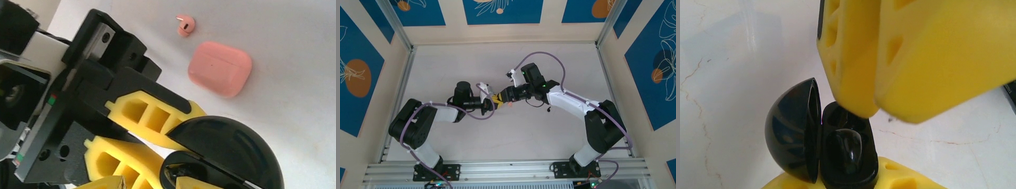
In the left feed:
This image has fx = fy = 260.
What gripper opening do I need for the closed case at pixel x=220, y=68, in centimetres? roughly 5.7 cm
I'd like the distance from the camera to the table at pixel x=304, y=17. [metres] Looks like 0.207 m.
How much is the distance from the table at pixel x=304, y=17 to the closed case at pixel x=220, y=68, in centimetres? I get 7.7 cm.
